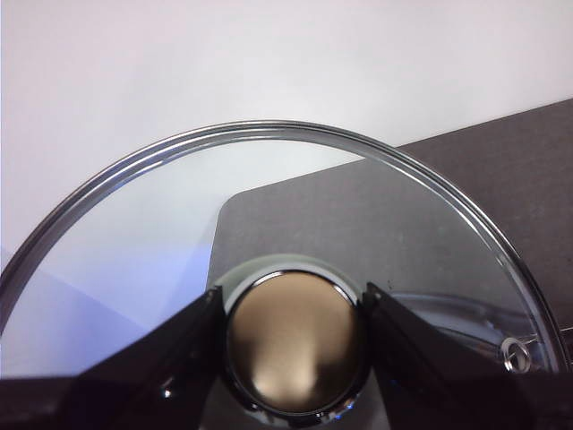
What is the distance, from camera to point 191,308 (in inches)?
4.36

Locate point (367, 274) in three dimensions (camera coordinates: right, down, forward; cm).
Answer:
(10.8, 8.6, 59.3)

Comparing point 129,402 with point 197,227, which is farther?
point 197,227

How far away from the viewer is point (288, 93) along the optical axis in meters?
0.694

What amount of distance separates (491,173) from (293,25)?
0.395 meters

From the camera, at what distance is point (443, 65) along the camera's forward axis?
640mm

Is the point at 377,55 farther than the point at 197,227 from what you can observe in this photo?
No

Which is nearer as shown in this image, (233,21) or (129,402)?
(129,402)

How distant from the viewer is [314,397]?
104 millimetres

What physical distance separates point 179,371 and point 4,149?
84.4 cm

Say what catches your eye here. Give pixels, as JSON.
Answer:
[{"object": "glass lid", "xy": [357, 205]}]

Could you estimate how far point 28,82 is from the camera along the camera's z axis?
0.677 m

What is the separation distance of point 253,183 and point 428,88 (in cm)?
35.7

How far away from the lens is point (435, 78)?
65.8 centimetres

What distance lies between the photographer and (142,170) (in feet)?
0.570

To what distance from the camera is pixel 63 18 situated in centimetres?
62.4

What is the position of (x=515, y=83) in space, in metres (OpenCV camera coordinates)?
(0.358, -0.213, 0.660)

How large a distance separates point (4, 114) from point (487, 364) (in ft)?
2.781
